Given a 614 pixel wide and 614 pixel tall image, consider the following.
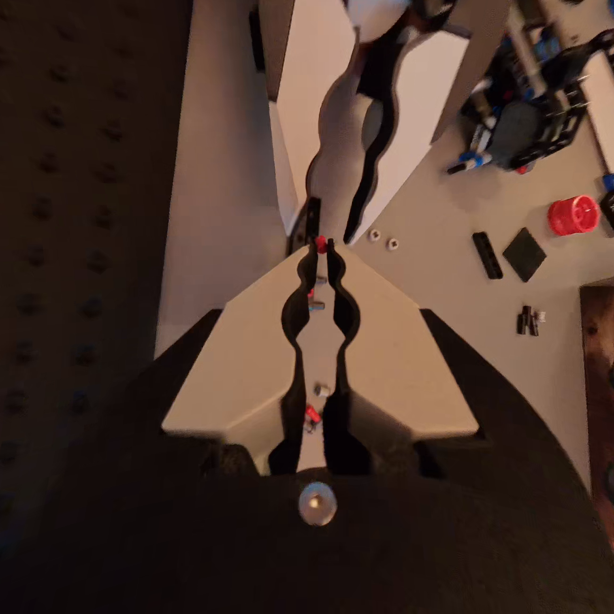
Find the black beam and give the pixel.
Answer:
(310, 221)

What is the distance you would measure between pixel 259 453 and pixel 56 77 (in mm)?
189

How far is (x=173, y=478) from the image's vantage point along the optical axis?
60 mm

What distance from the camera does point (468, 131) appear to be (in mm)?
235

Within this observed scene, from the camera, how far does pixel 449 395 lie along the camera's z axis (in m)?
0.071

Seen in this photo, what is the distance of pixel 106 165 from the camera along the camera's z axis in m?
0.157

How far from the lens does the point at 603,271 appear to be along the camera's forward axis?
0.923 ft

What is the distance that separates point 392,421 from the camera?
2.64 inches

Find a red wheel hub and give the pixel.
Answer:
[574, 215]

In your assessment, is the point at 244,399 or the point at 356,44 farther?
the point at 356,44

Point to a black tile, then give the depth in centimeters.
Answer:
(523, 254), 25.2 centimeters

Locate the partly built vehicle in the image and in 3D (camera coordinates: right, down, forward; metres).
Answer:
(529, 124), at (0.143, -0.117, 0.192)

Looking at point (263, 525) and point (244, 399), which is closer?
point (263, 525)

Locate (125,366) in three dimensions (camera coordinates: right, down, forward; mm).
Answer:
(-88, 28, 168)

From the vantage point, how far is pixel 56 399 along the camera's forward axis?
15.8 cm

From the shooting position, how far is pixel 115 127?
6.17 inches

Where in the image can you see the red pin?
(320, 244)

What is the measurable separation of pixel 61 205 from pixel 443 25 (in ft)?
0.596

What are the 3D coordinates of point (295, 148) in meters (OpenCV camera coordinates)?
(-0.005, -0.070, 0.136)

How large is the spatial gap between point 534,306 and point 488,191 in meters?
0.102

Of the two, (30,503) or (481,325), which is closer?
(30,503)

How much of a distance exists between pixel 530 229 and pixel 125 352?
30.1 centimetres
